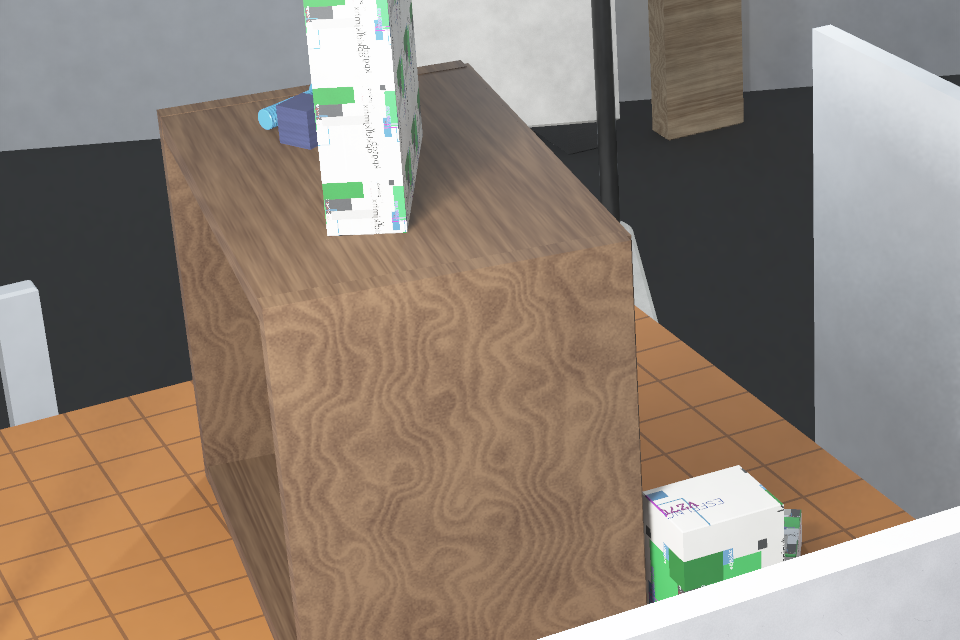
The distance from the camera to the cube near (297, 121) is 1.66 m.
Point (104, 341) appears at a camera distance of 4.30 m.
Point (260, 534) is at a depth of 1.77 m.
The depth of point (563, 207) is 1.53 m.
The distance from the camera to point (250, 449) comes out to 1.87 m.
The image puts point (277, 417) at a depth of 1.46 m.
